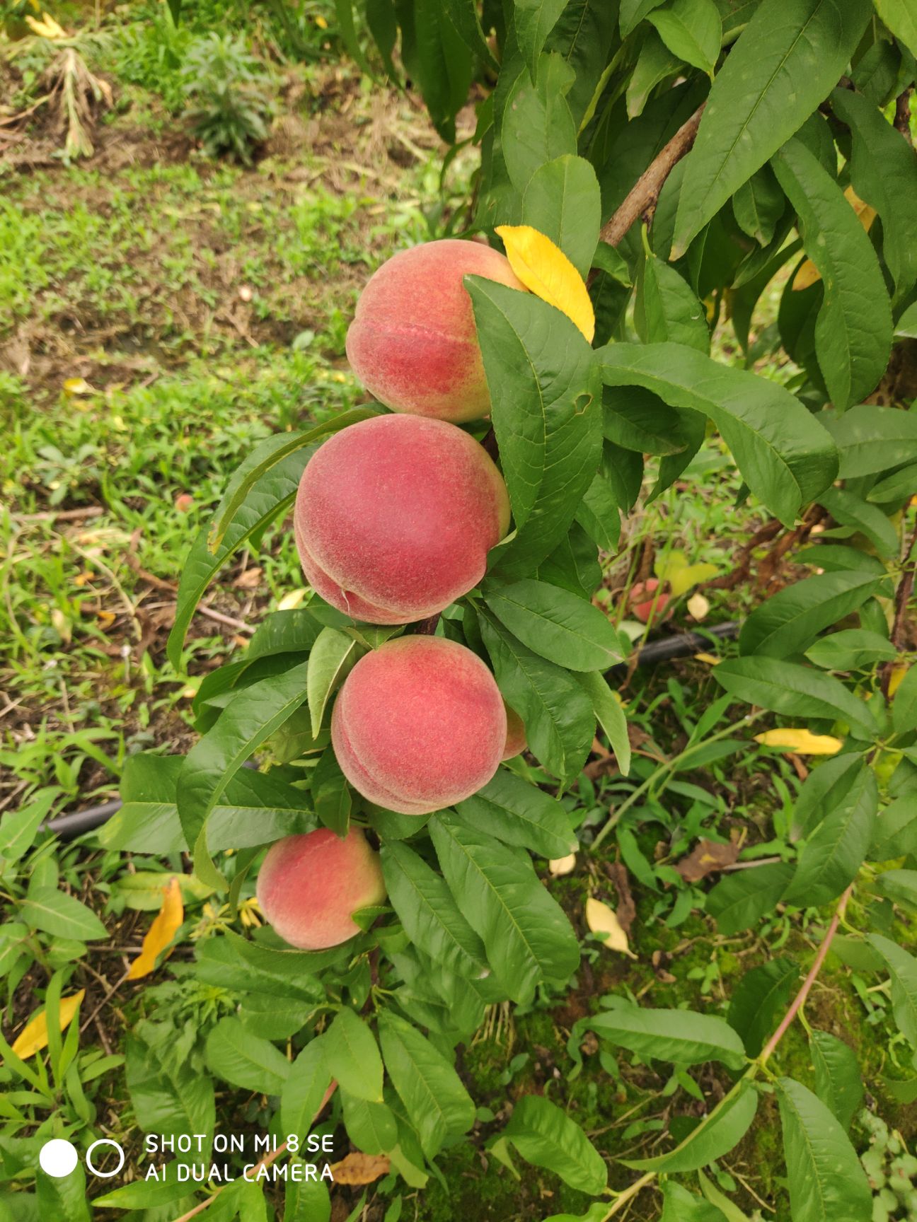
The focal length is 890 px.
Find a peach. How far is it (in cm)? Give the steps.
Pixel: (399, 518)
Endpoints: (308, 579), (487, 455)
Apparent size = sqrt((487 - 308)**2 + (579 - 455)**2) = 218 px
Real size ~ 7.1 cm
Distance = focal length * real size / apparent size = 890 * 7.1 / 218 = 29.0 cm
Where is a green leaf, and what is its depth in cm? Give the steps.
Pixel: (537, 416)
Endpoints: (525, 293), (549, 552)
Apparent size = sqrt((549 - 525)**2 + (552 - 293)**2) = 260 px
Real size ~ 7.9 cm
Distance = focal length * real size / apparent size = 890 * 7.9 / 260 = 27.0 cm
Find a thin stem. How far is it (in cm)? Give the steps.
Pixel: (809, 978)
Endpoints: (763, 1066), (851, 882)
Apparent size = sqrt((851 - 763)**2 + (1066 - 882)**2) = 204 px
Real size ~ 10.1 cm
Distance = focal length * real size / apparent size = 890 * 10.1 / 204 = 44.1 cm
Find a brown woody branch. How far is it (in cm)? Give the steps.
Pixel: (651, 181)
Endpoints: (606, 243), (705, 103)
Apparent size = sqrt((705 - 606)**2 + (243 - 103)**2) = 171 px
Real size ~ 6.8 cm
Distance = focal length * real size / apparent size = 890 * 6.8 / 171 = 35.4 cm
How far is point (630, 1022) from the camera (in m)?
0.41
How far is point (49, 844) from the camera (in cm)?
64.0
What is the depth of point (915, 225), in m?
0.38
